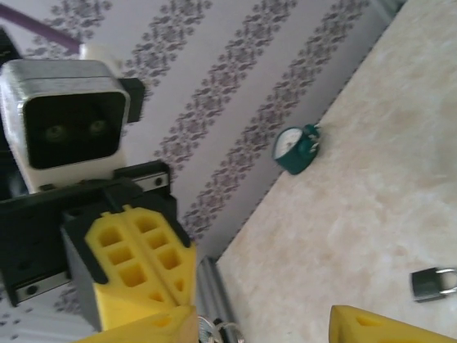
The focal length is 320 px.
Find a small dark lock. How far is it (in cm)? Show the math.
Pixel: (426, 282)
Edges: (436, 267), (442, 298)
Size in pixels = sqrt((442 - 436)^2 + (298 - 267)^2) = 32 px
Real size: about 3.0 cm
Distance = focal length * real size / size in pixels = 320 * 3.0 / 32 = 30.0 cm
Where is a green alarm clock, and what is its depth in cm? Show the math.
Pixel: (297, 145)
Edges: (296, 127), (296, 173)
Size in pixels = 173 - 127 = 46 px
Real size: about 9.3 cm
Distance = focal length * real size / size in pixels = 320 * 9.3 / 46 = 64.7 cm
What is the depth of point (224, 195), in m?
0.766
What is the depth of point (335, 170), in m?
0.564
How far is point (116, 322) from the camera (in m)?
0.141
